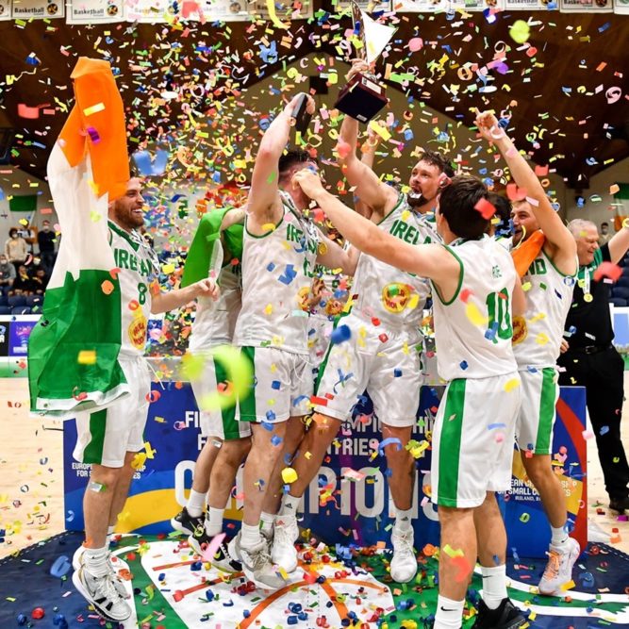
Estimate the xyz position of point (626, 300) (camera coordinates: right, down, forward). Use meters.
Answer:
(5.95, -0.27, 12.72)

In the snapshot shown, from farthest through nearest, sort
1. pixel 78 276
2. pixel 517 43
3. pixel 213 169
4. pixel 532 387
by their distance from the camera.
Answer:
pixel 517 43
pixel 213 169
pixel 532 387
pixel 78 276

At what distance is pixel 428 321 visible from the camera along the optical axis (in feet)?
12.9

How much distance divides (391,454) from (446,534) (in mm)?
887

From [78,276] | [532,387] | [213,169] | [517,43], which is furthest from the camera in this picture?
[517,43]

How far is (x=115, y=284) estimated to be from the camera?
2.75 m

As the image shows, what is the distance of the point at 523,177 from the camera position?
9.53 ft

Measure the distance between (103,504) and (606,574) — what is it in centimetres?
244

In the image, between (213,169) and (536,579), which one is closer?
(536,579)

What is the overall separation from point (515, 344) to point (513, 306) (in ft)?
1.23

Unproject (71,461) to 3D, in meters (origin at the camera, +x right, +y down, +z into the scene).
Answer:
(-1.42, 0.86, 3.89)

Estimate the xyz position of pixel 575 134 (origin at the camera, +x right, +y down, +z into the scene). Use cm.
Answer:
(564, -389, 1441)

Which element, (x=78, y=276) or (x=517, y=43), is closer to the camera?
(x=78, y=276)

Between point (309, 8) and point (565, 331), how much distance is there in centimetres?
565

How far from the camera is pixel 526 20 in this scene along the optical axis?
31.0 feet

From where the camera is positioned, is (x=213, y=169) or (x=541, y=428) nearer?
(x=541, y=428)

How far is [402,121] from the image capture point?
15.1 m

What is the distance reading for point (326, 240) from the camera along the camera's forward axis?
11.7 ft

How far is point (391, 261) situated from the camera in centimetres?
230

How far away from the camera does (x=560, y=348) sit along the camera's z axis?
3.58 meters

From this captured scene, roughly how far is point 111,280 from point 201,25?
742 cm

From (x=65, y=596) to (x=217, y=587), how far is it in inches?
26.7

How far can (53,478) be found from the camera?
512 centimetres
